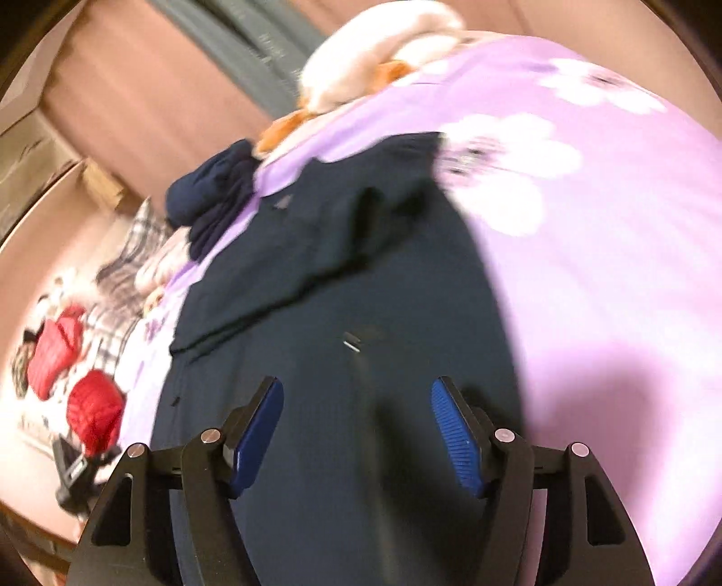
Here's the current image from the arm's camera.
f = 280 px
Input: depth from camera for the surface at (468, 387)
I need it in mm.
Output: 133 millimeters
Input: Range to the surface at (448, 456)? I need it in mm.
Output: 120 millimeters
Input: I want to know how far the surface at (138, 251) is from the camera. I need it in mm.
Output: 1033 millimeters
Input: Distance of the surface at (288, 215) from the lens? I need it in mm.
Output: 437 millimeters
Input: Checking: how far is the surface at (288, 215) from the surface at (551, 317)? I need it in mm.
Output: 416 millimeters
